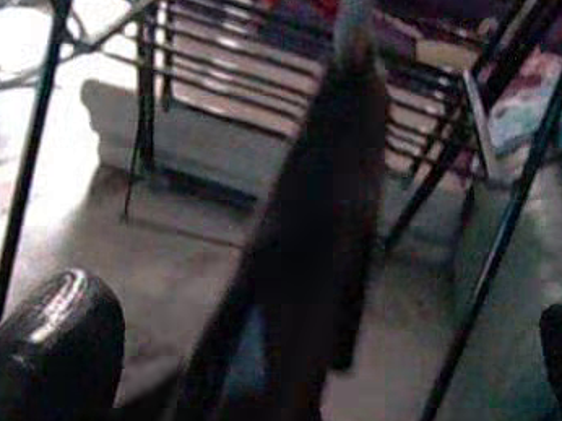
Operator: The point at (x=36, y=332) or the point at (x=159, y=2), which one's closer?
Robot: That would be the point at (x=36, y=332).
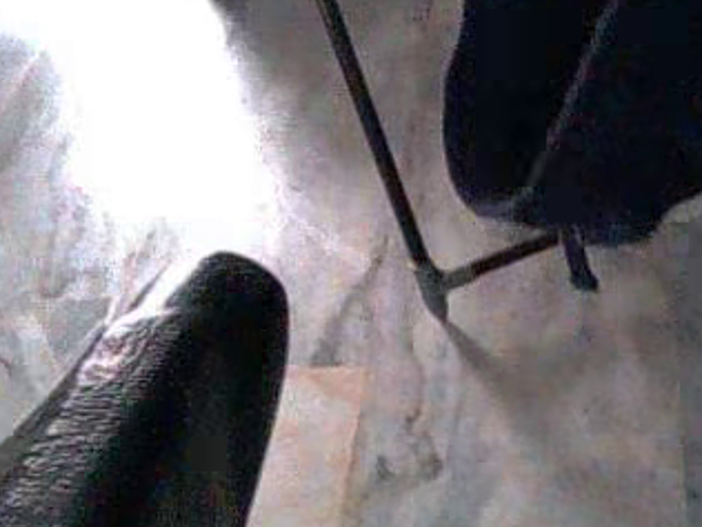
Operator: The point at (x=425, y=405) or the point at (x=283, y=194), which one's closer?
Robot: That would be the point at (x=425, y=405).
